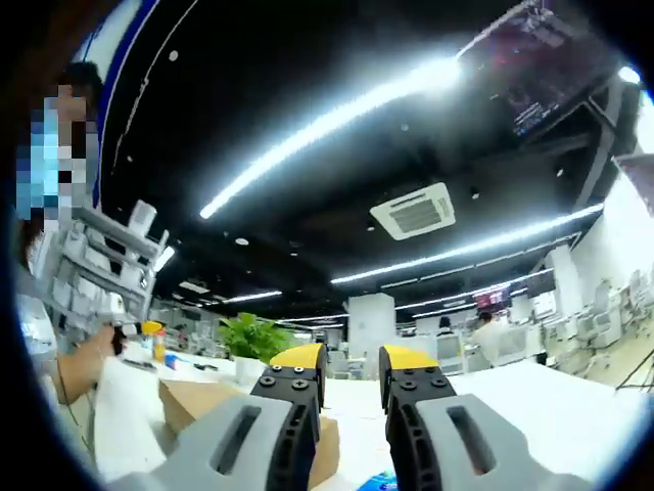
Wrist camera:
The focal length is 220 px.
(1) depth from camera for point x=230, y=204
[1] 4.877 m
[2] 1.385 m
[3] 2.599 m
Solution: [3] 2.599 m
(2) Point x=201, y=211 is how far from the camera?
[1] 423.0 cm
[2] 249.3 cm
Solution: [2] 249.3 cm
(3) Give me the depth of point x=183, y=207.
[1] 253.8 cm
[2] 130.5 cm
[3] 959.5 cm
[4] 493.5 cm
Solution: [1] 253.8 cm
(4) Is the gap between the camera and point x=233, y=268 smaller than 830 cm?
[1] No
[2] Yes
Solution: [2] Yes
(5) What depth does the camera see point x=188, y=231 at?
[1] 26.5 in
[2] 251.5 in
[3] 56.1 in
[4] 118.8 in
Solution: [4] 118.8 in
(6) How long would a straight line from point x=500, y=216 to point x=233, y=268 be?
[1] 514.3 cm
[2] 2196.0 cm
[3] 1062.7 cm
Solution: [1] 514.3 cm
